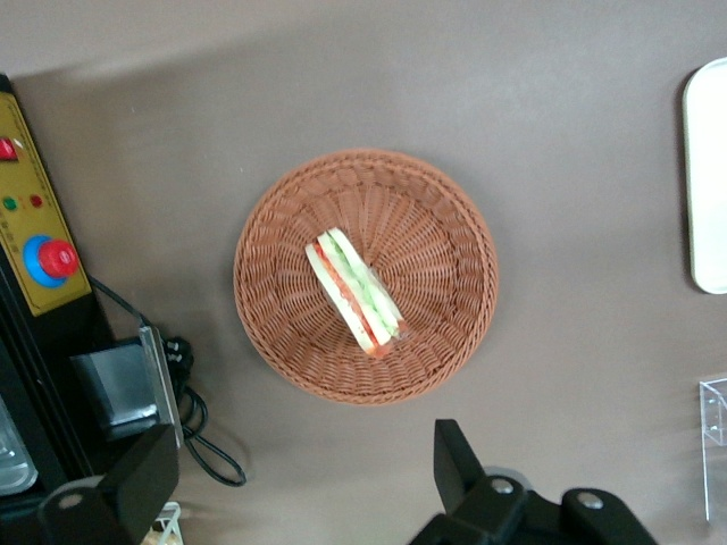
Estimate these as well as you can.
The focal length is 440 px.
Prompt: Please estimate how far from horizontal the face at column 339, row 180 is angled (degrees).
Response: 59

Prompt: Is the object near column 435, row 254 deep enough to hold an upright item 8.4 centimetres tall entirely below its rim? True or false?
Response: False

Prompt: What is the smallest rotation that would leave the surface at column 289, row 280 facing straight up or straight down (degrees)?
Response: 4

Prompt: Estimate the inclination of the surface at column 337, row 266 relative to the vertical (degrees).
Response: 42

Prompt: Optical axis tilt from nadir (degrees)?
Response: 14

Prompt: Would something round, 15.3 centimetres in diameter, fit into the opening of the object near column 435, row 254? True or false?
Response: True

